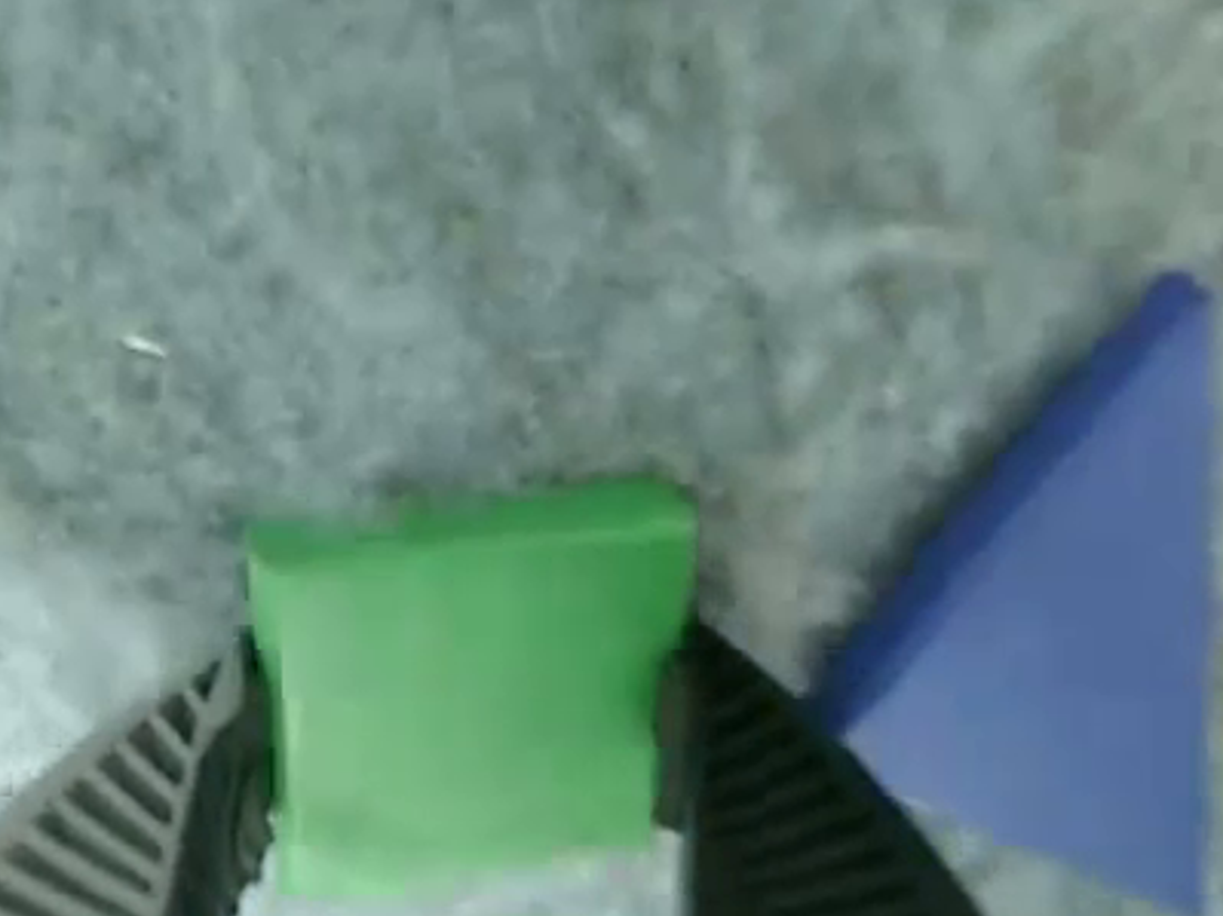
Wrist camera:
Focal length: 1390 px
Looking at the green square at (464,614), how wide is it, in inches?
1.3 inches
